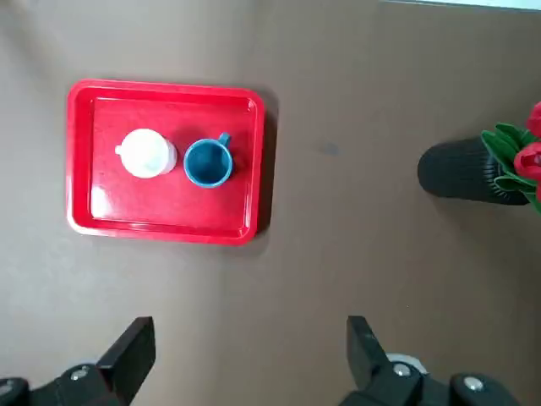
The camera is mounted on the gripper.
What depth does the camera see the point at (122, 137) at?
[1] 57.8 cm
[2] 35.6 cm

1

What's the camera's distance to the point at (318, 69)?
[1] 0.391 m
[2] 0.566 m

2

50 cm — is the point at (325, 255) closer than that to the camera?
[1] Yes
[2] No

2

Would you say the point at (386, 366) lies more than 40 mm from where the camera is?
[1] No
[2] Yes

2

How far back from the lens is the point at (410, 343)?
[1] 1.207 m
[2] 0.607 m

2

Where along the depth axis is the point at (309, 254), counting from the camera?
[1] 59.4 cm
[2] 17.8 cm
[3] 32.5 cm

1

